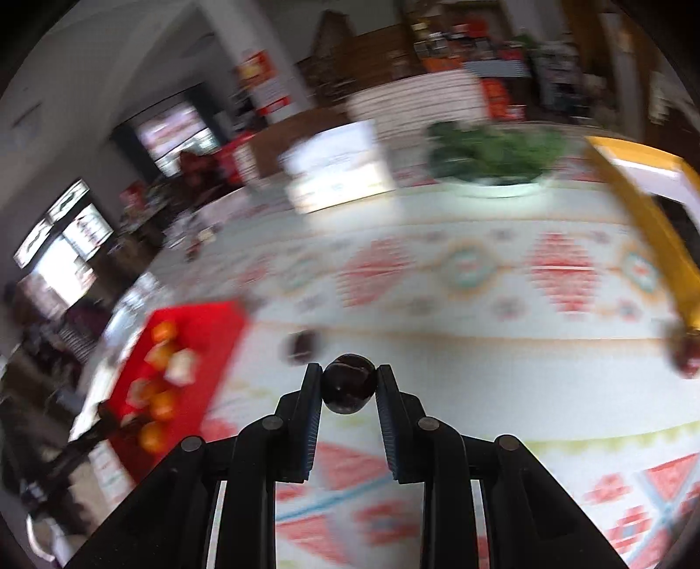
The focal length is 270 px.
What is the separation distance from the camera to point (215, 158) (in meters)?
3.030

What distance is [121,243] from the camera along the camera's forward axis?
3164mm

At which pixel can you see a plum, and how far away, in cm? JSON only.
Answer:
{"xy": [349, 388], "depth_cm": 10.9}

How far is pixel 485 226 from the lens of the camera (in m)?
0.241

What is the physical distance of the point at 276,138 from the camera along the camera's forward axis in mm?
806

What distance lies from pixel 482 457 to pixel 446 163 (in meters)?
0.316

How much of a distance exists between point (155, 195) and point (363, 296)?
401.9cm

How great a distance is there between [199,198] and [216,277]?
341.1cm

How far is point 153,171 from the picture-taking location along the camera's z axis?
386.3 cm

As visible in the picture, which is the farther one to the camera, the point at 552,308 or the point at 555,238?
the point at 555,238

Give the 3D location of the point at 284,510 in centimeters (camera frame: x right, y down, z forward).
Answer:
(-4.3, 14.6, 14.4)

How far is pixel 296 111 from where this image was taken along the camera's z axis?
80.19 inches

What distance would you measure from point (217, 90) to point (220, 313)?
7.382 m

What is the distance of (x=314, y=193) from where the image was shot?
374 mm

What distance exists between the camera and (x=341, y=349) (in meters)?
0.219

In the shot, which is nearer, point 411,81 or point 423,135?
point 423,135

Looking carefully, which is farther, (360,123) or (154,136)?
(154,136)

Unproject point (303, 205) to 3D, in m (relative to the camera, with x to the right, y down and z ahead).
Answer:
(-0.066, -0.149, 0.393)
